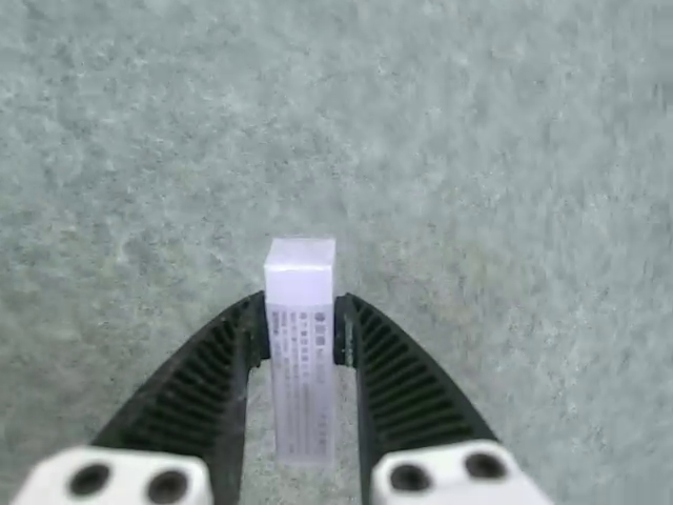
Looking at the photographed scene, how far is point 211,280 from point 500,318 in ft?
0.433

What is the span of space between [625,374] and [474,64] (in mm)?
184

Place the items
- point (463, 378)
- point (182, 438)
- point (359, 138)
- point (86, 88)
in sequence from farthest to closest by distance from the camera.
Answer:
1. point (463, 378)
2. point (359, 138)
3. point (86, 88)
4. point (182, 438)

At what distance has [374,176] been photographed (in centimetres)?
18.7

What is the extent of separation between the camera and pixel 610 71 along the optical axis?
20.1 cm

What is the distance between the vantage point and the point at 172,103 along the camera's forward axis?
16.0 cm

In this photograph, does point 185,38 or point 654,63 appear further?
point 654,63

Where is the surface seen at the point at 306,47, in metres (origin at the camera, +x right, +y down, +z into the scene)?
(-0.008, -0.069, 0.167)

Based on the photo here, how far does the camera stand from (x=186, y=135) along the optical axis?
0.164 m

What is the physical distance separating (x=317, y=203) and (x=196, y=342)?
8.5cm

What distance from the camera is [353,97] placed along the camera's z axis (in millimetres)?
176

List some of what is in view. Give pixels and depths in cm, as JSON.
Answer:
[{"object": "white eraser", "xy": [302, 359], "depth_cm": 13.6}]

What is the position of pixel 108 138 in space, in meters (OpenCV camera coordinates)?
(-0.073, -0.036, 0.158)

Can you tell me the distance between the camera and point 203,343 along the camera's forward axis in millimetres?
113

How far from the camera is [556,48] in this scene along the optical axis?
0.629 ft

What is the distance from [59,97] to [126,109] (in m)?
0.020

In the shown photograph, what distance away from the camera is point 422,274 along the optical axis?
0.205 m

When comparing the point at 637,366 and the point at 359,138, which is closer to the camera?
the point at 359,138
